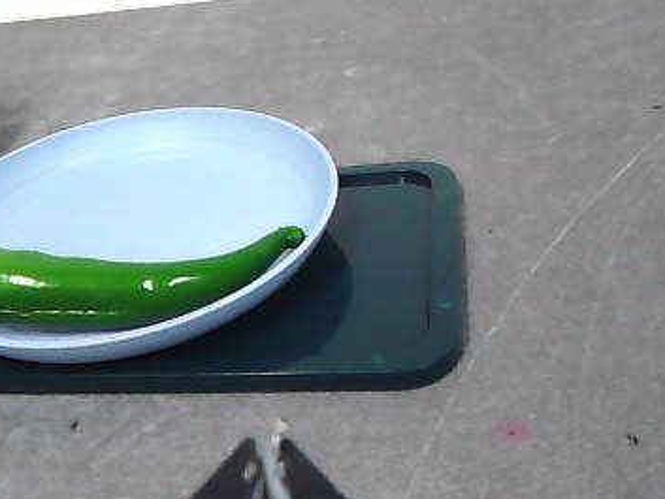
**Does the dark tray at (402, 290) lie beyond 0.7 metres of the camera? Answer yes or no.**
no

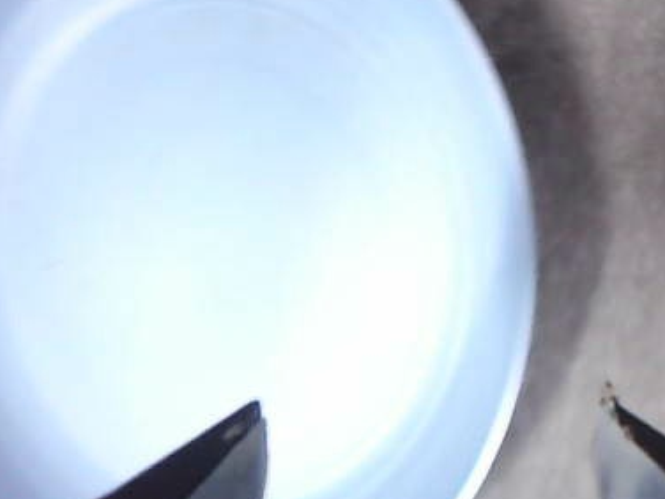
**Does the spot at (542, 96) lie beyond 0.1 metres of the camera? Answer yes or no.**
yes

